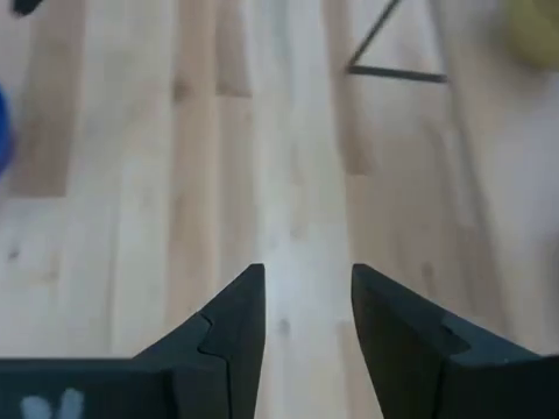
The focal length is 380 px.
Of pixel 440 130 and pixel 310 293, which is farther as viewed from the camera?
pixel 440 130

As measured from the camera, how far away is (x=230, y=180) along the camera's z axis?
359 millimetres

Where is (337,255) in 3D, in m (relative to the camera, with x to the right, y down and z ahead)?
(0.055, 0.044, 0.362)

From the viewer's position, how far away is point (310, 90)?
0.41 meters

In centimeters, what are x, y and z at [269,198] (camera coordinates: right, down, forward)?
(-1.0, -1.1, 36.3)

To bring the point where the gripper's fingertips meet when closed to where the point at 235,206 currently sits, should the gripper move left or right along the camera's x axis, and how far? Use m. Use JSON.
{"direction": "left", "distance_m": 0.050}

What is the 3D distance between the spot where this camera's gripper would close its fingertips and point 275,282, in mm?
235

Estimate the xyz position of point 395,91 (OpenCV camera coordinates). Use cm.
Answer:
(13.5, -13.8, 44.2)

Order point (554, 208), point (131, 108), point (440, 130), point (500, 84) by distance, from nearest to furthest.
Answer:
point (554, 208), point (500, 84), point (131, 108), point (440, 130)

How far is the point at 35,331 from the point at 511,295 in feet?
1.07

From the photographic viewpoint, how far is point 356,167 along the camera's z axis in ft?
1.30

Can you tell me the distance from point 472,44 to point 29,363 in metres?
0.33

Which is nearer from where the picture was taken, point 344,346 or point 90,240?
point 90,240

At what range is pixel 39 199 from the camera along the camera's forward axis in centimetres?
31.1

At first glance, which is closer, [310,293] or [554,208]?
[554,208]

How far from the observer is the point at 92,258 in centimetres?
30.7

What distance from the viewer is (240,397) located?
0.225 ft

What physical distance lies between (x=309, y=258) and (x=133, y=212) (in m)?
0.16

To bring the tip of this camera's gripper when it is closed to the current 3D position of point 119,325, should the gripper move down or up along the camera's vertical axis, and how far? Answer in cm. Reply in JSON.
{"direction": "down", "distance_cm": 7.3}

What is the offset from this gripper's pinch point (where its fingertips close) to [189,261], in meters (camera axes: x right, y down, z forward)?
(-0.087, 0.026, 0.217)

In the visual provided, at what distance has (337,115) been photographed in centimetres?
41.2

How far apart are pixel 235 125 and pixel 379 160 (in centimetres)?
15.6

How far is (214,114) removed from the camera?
1.235 ft

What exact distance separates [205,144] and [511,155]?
0.834ft

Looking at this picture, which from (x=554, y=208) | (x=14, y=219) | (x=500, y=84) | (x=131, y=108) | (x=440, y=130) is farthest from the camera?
(x=440, y=130)

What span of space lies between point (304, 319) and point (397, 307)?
0.27m

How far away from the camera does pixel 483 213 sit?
9.51 inches
